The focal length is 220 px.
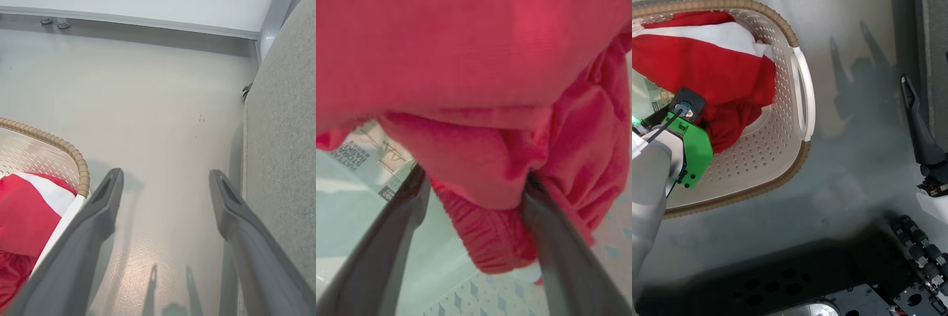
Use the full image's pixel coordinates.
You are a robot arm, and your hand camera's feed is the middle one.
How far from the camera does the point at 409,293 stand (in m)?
0.16

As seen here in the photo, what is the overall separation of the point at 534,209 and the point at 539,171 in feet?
0.06

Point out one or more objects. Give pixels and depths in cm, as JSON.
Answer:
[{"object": "printed label sticker", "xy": [361, 153], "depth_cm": 12.6}]

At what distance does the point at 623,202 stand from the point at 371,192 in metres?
0.15

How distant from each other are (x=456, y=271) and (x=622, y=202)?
11.9 cm

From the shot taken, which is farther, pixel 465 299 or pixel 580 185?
pixel 465 299

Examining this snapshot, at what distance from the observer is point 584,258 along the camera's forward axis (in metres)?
0.06

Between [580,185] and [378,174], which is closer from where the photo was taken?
[580,185]

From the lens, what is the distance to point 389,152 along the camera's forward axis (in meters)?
0.13

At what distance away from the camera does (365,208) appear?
0.452ft

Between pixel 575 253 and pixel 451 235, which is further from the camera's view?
pixel 451 235

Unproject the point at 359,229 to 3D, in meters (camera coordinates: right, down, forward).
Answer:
(-0.076, 0.048, 0.141)

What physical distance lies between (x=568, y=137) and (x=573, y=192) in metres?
0.03

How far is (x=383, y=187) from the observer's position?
13.5 centimetres

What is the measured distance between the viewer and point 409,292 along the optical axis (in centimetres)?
15.8

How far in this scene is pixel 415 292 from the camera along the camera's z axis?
0.519 ft

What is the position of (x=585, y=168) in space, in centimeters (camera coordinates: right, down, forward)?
(5.0, 0.4, 9.9)

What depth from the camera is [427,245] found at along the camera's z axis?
15.4 centimetres
